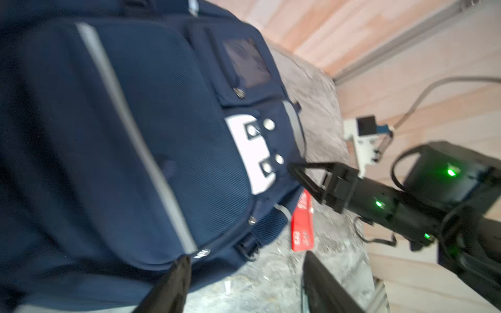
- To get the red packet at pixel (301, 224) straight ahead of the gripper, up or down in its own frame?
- down
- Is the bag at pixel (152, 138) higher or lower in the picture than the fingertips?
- higher
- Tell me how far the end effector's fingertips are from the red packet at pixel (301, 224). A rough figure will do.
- 34 cm
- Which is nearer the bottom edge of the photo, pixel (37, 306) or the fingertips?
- pixel (37, 306)
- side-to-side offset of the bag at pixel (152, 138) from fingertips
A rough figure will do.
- left by 9 cm
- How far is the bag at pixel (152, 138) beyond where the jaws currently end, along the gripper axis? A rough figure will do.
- 11 cm
